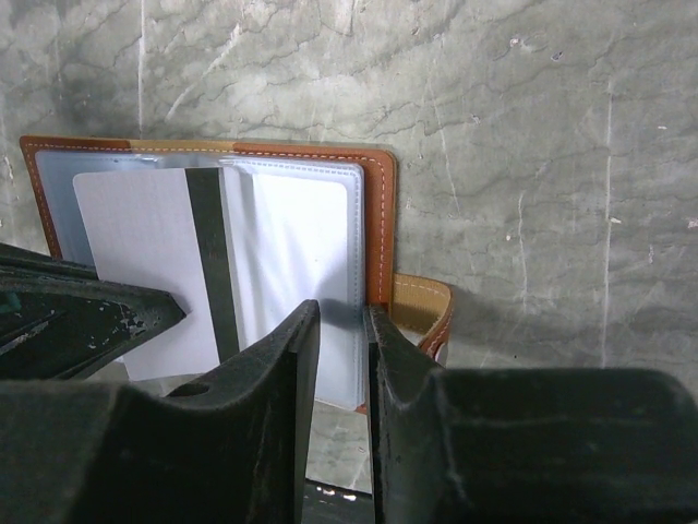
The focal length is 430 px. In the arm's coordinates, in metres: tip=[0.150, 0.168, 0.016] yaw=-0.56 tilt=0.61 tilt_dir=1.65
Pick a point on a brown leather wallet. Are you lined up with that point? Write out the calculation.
Brown leather wallet: pixel (418, 302)
Where the gripper would land if it went straight down: (351, 303)
Error right in the image ≈ 0.023 m
Error up in the image ≈ 0.003 m
Image right, in the arm's axes = (cos(yaw), sin(yaw)) = (cos(-0.56), sin(-0.56)) = (0.847, -0.531)
Image up, in the arm's axes = (-sin(yaw), cos(yaw)) = (0.531, 0.847)
Move = error right · image right + error up · image up = 0.023 · (0.847, -0.531) + 0.003 · (0.531, 0.847) = (0.021, -0.010) m
Goal = tip + move = (0.150, 0.168) + (0.021, -0.010) = (0.171, 0.158) m
Length of the move = √(0.021² + (-0.010)²) = 0.023 m
Lined up (within 0.02 m)? 0.023 ≥ 0.02, so no
